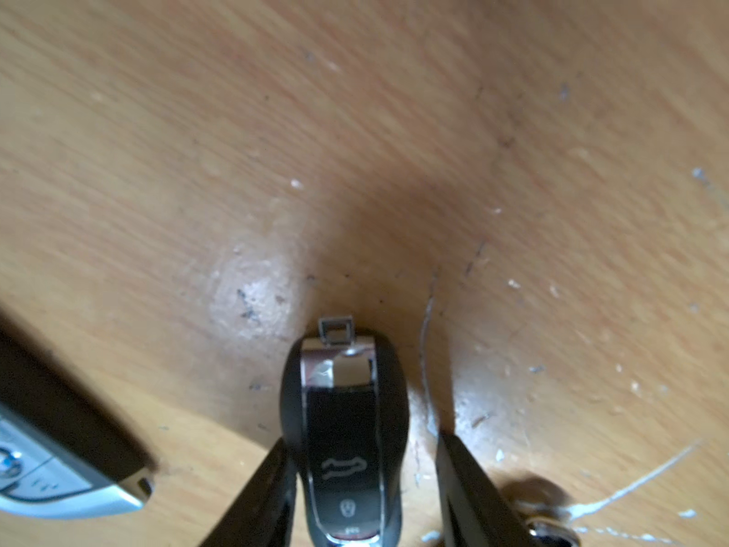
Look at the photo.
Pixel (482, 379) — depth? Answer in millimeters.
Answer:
86 millimeters
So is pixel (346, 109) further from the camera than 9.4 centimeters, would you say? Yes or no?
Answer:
no
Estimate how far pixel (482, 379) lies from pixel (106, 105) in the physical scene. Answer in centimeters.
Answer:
11 centimeters
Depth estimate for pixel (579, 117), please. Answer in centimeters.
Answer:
6 centimeters
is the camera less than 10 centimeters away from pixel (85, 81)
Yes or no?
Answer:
yes
